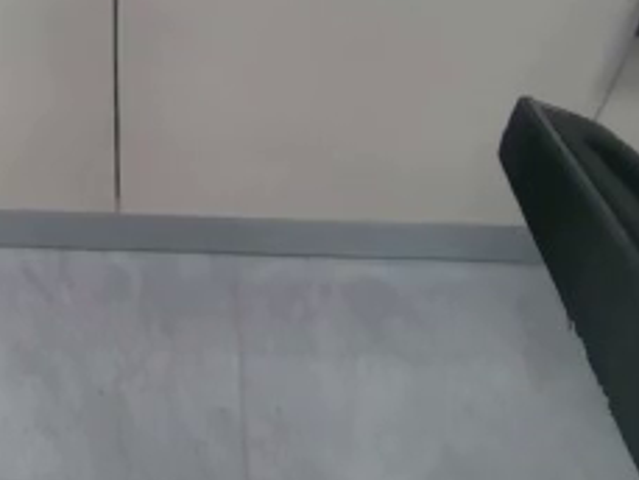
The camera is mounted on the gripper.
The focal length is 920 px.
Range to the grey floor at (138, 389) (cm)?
87.1 centimeters
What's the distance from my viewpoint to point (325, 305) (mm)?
976 millimeters
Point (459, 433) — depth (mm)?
893 millimeters
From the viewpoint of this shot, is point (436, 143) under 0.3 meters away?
nope
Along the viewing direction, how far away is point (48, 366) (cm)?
87.1 centimeters
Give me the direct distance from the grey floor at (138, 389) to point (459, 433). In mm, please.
298 millimeters
